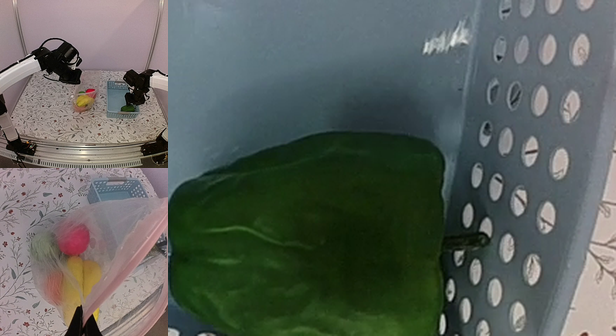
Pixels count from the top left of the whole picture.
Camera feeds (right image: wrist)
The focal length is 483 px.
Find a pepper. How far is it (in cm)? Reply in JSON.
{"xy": [312, 246], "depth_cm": 13.0}
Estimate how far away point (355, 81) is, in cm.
17.4
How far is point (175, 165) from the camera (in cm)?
17.6
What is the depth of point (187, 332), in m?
0.171
